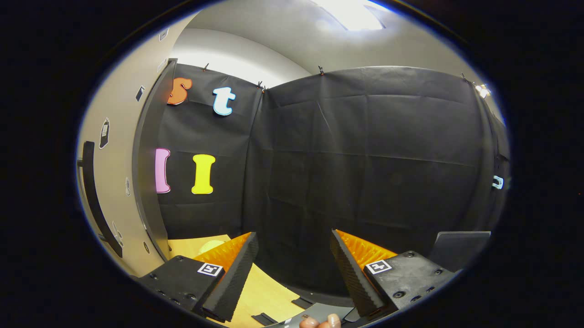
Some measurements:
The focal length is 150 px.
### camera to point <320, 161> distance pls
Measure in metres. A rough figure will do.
0.78 metres.

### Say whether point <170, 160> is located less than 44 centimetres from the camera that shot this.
No.

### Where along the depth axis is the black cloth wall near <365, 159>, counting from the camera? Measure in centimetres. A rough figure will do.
65 centimetres.

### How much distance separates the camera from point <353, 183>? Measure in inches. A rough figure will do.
27 inches.

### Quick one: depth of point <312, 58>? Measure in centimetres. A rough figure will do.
153 centimetres.

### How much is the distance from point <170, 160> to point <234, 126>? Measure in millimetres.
560 millimetres.

